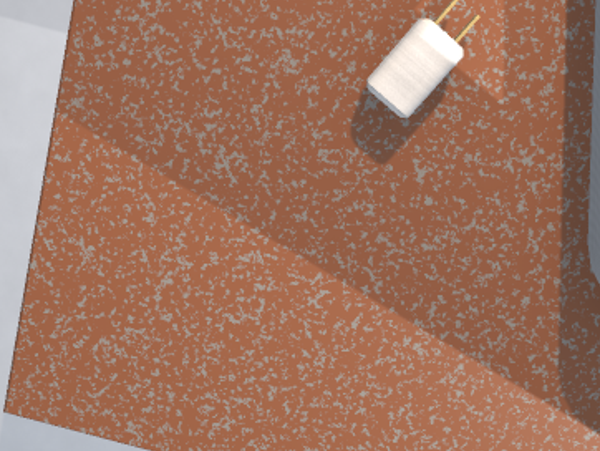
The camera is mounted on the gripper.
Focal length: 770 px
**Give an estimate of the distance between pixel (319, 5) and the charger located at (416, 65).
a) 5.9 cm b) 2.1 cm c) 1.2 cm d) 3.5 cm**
a

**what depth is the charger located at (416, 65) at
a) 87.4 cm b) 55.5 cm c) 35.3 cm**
c

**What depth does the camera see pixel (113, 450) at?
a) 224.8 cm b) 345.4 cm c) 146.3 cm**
c

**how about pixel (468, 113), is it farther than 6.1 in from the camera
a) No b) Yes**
b

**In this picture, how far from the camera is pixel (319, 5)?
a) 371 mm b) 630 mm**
a

